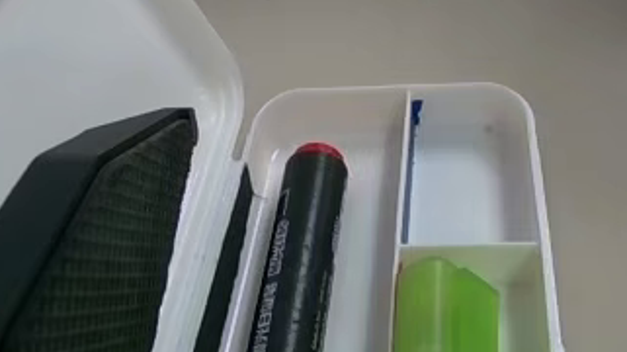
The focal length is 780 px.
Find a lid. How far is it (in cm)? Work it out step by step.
Location: (446, 321)
Edge pixels: (395, 335), (497, 340)
Span in the image = sqrt((497 - 395)^2 + (340 - 335)^2) = 102 px
Real span ≈ 2.5 cm
Depth = focal length * real span / span in the image = 780 * 2.5 / 102 = 19.1 cm
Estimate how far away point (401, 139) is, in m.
0.243
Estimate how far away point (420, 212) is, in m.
0.226
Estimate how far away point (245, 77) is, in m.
0.279
